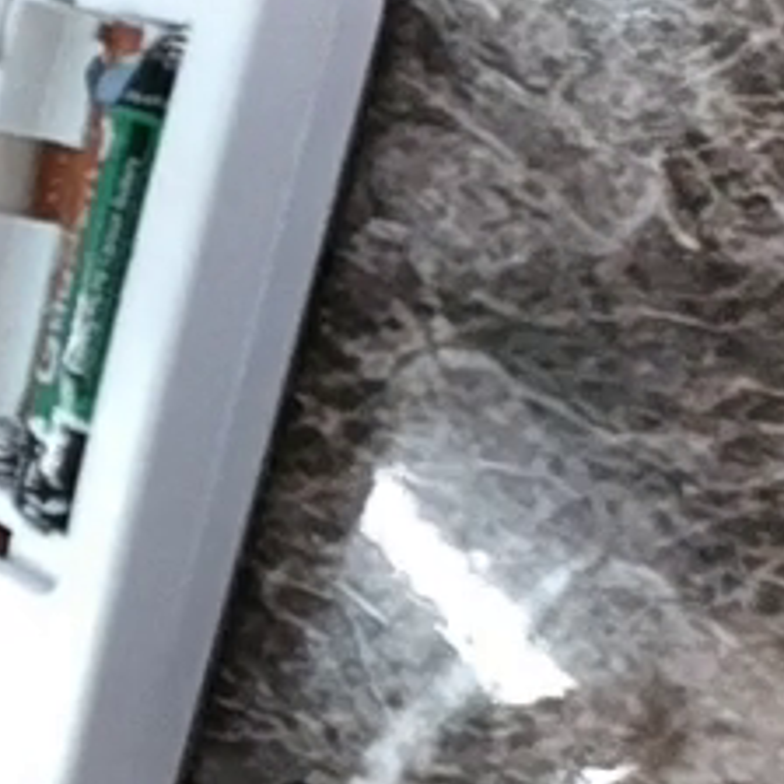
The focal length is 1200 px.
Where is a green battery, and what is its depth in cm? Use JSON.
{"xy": [71, 362], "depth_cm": 10.2}
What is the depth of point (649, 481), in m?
0.09
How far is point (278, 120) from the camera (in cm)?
9.6
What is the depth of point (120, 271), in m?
0.10
